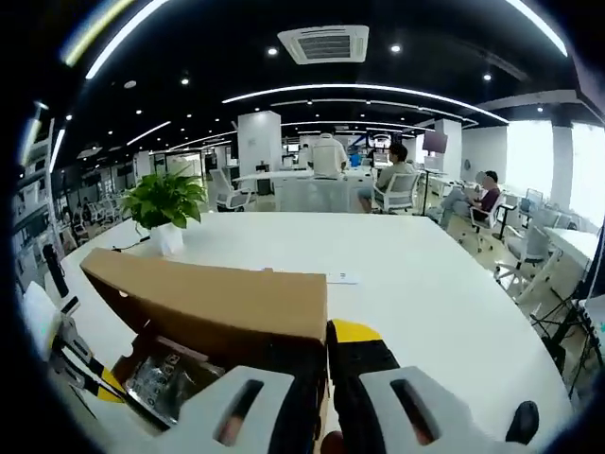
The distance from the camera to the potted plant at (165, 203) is 55.0 centimetres.
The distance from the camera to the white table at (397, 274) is 51.6 centimetres.
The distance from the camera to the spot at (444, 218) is 269.9 centimetres.
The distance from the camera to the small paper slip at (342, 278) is 51.4 centimetres.
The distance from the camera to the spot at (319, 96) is 412.9 centimetres.
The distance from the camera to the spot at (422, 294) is 42.7 centimetres.
